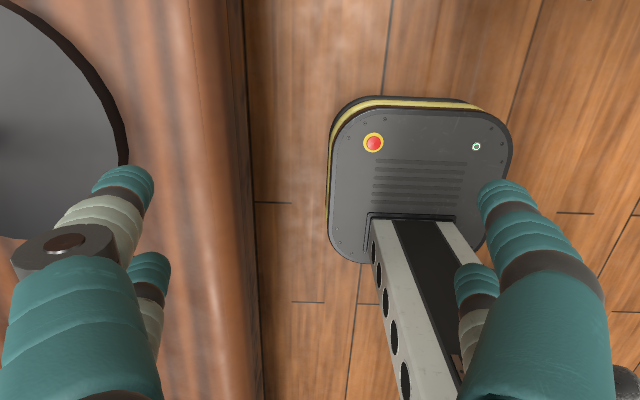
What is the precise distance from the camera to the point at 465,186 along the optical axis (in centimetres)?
81.7

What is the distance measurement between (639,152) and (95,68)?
1.415 metres

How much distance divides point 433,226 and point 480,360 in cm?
80.8

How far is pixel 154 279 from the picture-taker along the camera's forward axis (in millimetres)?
119

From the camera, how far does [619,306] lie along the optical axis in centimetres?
132.3

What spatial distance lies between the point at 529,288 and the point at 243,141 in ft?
1.097

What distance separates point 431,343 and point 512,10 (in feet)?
2.849

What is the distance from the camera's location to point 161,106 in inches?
9.34

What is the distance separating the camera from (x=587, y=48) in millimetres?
901

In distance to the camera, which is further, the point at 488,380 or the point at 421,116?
the point at 421,116

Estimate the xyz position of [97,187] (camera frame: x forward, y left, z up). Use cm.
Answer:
(10.0, 6.8, 0.4)

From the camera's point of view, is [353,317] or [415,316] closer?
[415,316]

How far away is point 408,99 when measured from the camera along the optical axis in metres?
0.868

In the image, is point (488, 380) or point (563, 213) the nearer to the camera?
point (488, 380)

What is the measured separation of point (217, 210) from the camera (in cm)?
28.3

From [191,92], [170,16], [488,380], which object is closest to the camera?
[488,380]

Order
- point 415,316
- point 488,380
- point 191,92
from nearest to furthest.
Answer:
1. point 488,380
2. point 191,92
3. point 415,316

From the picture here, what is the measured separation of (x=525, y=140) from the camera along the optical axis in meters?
1.016

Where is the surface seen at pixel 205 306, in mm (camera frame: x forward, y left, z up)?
(324, 113, -105)

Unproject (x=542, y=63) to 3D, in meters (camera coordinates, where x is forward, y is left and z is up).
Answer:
(0.918, -0.622, 0.382)

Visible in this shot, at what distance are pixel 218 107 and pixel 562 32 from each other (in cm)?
103.8

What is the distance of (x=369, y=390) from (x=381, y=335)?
0.370 m

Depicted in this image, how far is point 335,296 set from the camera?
1.301 m
